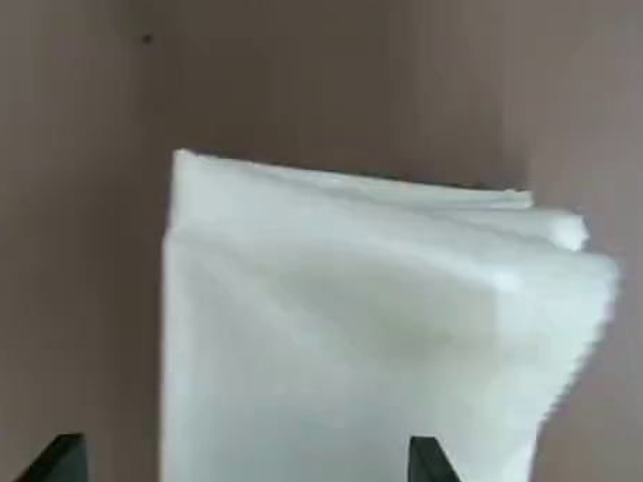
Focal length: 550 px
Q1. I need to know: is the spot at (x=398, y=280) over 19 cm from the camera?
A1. yes

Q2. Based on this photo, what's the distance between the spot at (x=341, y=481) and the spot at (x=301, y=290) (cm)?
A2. 10 cm

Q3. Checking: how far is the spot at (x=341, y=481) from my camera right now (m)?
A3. 0.26 m

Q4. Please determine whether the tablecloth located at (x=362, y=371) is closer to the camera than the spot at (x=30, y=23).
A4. no

